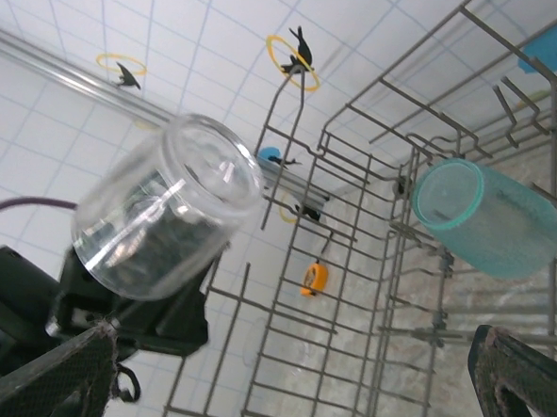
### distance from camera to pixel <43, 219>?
It's 26.7 in away.

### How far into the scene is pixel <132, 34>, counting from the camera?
About 22.7 in from the camera.

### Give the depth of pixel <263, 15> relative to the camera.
I'd estimate 18.2 in.

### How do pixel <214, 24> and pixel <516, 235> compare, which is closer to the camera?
Pixel <516, 235> is closest.

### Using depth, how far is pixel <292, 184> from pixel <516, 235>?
About 24.3 in.

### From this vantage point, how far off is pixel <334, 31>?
Close to 17.7 in.

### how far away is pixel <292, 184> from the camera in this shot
Roughly 33.6 in from the viewpoint.

